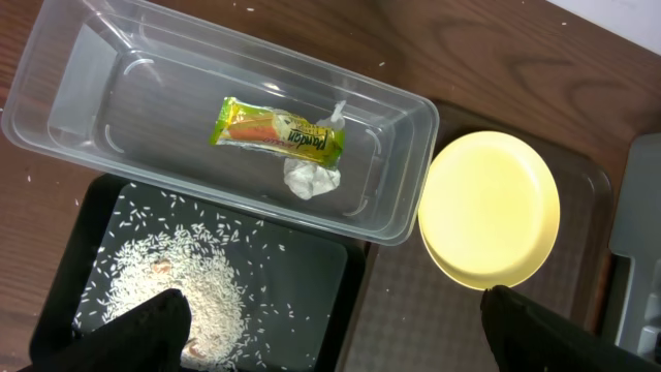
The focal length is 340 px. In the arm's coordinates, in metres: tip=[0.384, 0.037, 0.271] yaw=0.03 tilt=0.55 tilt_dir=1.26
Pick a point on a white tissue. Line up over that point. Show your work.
White tissue: at (311, 180)
Spot straight below the gripper: (280, 232)
Gap right in the picture ≈ 0.029 m
Gap up in the picture ≈ 0.056 m
Picture right, in the arm's axes = (cos(yaw), sin(yaw)) = (cos(0.03), sin(0.03)) = (1.000, 0.030)
Picture up, in the arm's axes = (-sin(yaw), cos(yaw)) = (-0.030, 1.000)
Move = gap right * picture right + gap up * picture up = 0.029 * (1.000, 0.030) + 0.056 * (-0.030, 1.000) = (0.027, 0.057) m
Target = tip + move = (0.384, 0.037) + (0.027, 0.057) = (0.411, 0.094) m
Length of the move = sqrt(0.027^2 + 0.057^2) = 0.063 m
Already lined up (within 0.02 m)? 0.063 >= 0.02, so no
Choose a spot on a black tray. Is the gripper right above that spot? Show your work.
Black tray: at (311, 275)
Spot straight below the gripper: (280, 232)
Gap right in the picture ≈ 0.035 m
Gap up in the picture ≈ -0.047 m
Picture right, in the arm's axes = (cos(yaw), sin(yaw)) = (cos(0.03), sin(0.03)) = (1.000, 0.030)
Picture up, in the arm's axes = (-sin(yaw), cos(yaw)) = (-0.030, 1.000)
Move = gap right * picture right + gap up * picture up = 0.035 * (1.000, 0.030) + (-0.047) * (-0.030, 1.000) = (0.036, -0.046) m
Target = tip + move = (0.384, 0.037) + (0.036, -0.046) = (0.420, -0.009) m
Length of the move = sqrt(0.036^2 + (-0.046)^2) = 0.058 m
Lined up (within 0.02 m)? 0.058 >= 0.02, so no
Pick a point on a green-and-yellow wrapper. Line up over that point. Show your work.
Green-and-yellow wrapper: at (253, 127)
Spot straight below the gripper: (280, 232)
Gap right in the picture ≈ -0.031 m
Gap up in the picture ≈ 0.108 m
Picture right, in the arm's axes = (cos(yaw), sin(yaw)) = (cos(0.03), sin(0.03)) = (1.000, 0.030)
Picture up, in the arm's axes = (-sin(yaw), cos(yaw)) = (-0.030, 1.000)
Move = gap right * picture right + gap up * picture up = -0.031 * (1.000, 0.030) + 0.108 * (-0.030, 1.000) = (-0.034, 0.107) m
Target = tip + move = (0.384, 0.037) + (-0.034, 0.107) = (0.350, 0.144) m
Length of the move = sqrt((-0.034)^2 + 0.107^2) = 0.112 m
Already lined up (within 0.02 m)? 0.112 >= 0.02, so no
